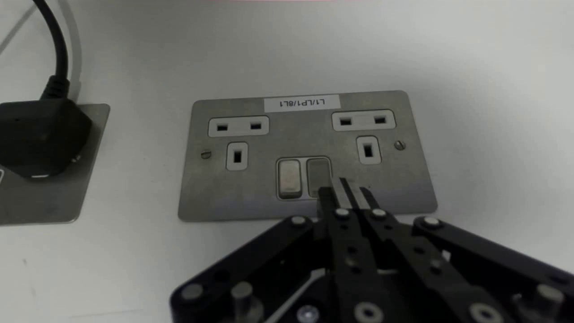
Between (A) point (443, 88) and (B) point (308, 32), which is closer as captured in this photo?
(A) point (443, 88)

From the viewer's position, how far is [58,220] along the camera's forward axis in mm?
180

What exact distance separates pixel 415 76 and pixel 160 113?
0.180m

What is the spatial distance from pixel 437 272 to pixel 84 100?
9.47 inches

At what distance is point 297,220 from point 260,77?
13.4 cm

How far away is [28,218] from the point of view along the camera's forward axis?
0.181 meters

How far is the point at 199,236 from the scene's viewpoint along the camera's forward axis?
0.172 meters

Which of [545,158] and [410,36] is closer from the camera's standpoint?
[545,158]

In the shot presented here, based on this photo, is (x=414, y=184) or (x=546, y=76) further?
(x=546, y=76)

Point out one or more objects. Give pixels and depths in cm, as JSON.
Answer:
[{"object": "white rectangular label", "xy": [302, 104], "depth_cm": 20.8}]

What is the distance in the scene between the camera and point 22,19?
0.265 meters

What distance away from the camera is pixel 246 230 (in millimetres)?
172

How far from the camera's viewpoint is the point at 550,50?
219mm

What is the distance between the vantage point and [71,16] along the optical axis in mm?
264

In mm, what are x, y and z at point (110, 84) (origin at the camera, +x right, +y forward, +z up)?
(-126, 226, 56)

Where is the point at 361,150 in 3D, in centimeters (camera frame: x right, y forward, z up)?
(4.9, 18.9, 0.7)

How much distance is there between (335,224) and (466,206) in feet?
0.328

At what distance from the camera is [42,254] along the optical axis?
17.1 cm
